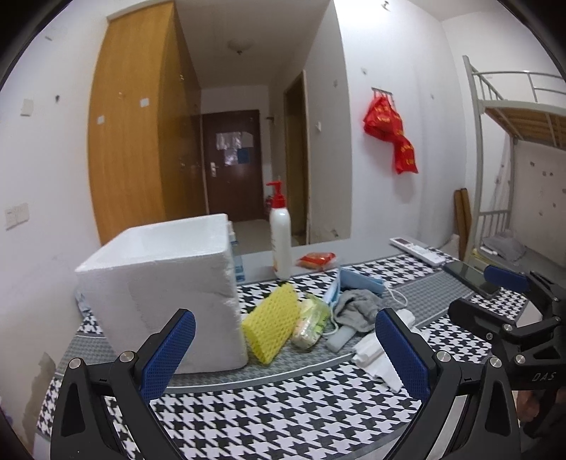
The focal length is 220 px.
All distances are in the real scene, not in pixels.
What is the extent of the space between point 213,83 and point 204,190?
6.474ft

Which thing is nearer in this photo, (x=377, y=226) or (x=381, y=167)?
(x=381, y=167)

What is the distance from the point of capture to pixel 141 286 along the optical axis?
172 millimetres

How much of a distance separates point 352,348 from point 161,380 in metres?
0.255

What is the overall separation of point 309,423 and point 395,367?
0.504ft

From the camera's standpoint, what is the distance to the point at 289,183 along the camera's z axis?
286.2 centimetres

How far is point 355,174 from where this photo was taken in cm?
139.3

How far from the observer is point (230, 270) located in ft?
0.663

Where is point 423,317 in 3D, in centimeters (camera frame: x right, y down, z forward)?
(23.3, 12.0, 29.8)

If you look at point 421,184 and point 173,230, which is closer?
point 173,230

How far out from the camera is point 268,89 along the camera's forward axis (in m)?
3.243

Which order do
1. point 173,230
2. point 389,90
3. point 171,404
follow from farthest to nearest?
point 389,90, point 173,230, point 171,404

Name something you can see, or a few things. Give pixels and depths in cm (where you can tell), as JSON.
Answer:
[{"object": "white pump bottle", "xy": [281, 244], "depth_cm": 42.5}, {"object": "yellow mesh sponge", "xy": [272, 327]}, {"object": "grey cloth", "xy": [357, 307], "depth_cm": 31.2}, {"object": "white foam box", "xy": [166, 293], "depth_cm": 18.2}, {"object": "green packet", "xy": [311, 320], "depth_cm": 28.4}]

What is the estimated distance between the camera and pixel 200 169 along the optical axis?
3.229 metres

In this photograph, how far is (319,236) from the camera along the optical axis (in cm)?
213.1

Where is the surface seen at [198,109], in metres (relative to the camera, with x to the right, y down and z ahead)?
(-1.408, -2.213, 2.837)

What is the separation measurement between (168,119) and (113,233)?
926 mm

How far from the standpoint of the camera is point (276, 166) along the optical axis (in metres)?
3.412
